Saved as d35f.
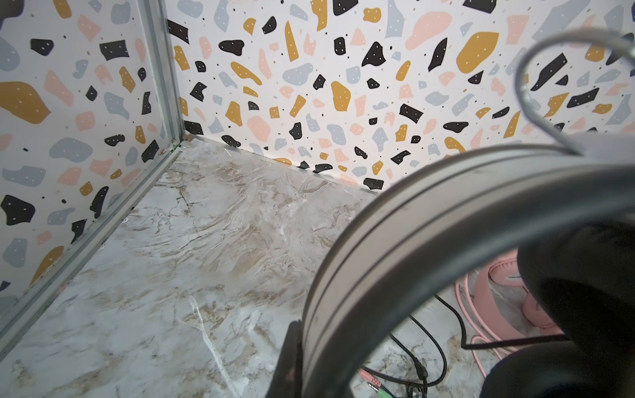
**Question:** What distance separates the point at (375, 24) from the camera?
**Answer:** 39.7 centimeters

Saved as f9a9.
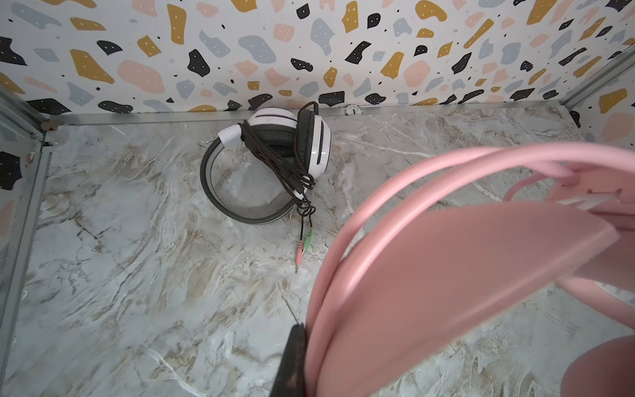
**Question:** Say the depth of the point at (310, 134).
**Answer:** 34.0 centimeters

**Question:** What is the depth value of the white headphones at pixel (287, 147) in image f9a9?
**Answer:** 35.3 centimeters

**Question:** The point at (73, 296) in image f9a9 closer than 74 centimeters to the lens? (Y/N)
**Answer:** Y

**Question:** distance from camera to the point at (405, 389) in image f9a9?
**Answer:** 32.4 centimeters

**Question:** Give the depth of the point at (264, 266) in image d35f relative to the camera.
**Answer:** 38.9 centimeters

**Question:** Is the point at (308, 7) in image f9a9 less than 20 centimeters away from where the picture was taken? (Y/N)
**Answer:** N

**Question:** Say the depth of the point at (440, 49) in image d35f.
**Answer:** 41.2 centimeters

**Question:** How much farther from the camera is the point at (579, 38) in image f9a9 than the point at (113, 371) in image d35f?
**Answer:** 22.3 centimeters

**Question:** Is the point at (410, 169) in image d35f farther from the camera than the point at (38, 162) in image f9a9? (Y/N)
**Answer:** Y

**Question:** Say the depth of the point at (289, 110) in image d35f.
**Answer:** 51.5 centimeters

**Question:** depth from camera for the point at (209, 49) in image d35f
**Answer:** 44.4 centimeters

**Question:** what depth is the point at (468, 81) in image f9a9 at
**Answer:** 53.7 centimeters

